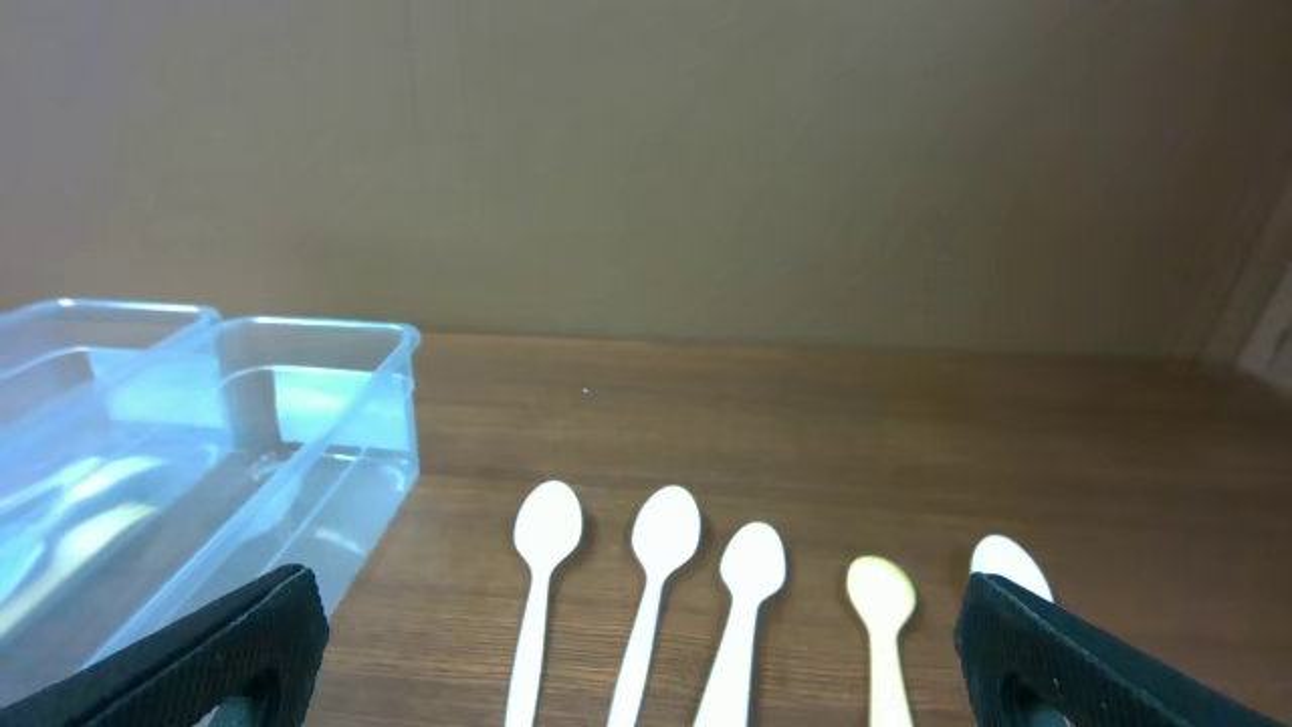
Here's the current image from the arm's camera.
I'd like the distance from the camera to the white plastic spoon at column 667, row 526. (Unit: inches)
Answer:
14.6
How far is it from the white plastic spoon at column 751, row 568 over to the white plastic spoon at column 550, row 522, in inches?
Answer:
4.6
